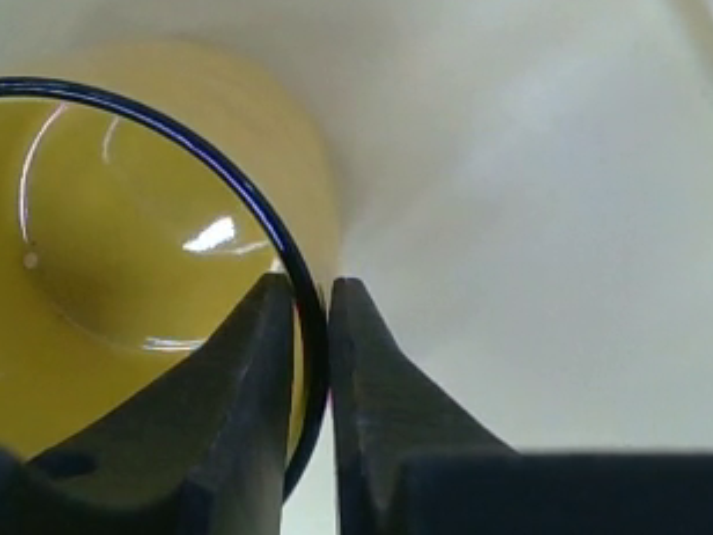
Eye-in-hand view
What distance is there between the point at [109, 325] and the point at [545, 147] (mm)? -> 111 mm.
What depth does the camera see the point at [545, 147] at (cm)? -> 21.1 cm.
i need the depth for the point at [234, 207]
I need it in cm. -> 21.1 cm.
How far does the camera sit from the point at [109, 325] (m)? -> 0.216 m.
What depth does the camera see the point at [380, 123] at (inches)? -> 8.3 in.
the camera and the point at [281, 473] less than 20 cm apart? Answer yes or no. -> Yes.
